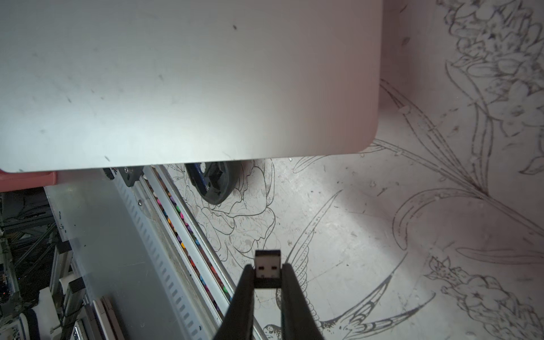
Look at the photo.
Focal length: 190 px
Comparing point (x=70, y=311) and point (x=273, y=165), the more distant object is point (x=70, y=311).
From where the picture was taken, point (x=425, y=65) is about 108 mm away.
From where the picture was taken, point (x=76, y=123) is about 96 mm away.
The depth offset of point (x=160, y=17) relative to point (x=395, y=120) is -36 mm.
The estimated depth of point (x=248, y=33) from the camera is 81 mm.
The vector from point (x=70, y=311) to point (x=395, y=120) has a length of 894 mm.
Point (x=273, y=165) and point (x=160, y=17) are 117 mm apart.
